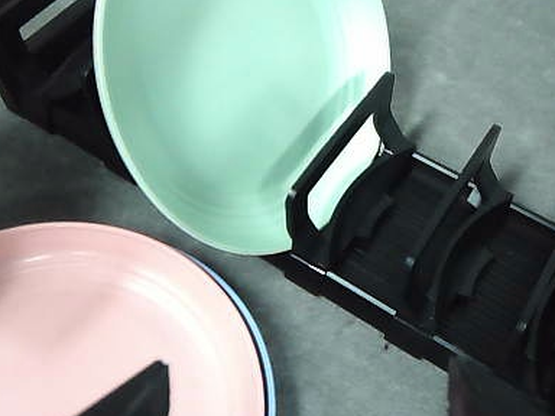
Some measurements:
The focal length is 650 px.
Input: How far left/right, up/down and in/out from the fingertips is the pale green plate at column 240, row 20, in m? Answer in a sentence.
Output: It needs 0.037 metres to the left, 0.047 metres up and 0.273 metres forward.
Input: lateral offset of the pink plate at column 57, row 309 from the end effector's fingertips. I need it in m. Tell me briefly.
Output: Best guess: 0.139 metres to the left.
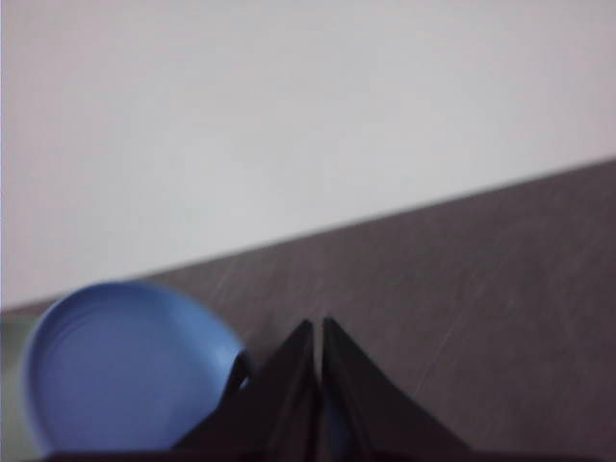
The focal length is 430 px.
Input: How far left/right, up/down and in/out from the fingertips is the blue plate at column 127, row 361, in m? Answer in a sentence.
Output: It needs 0.153 metres to the left, 0.155 metres down and 0.186 metres forward.
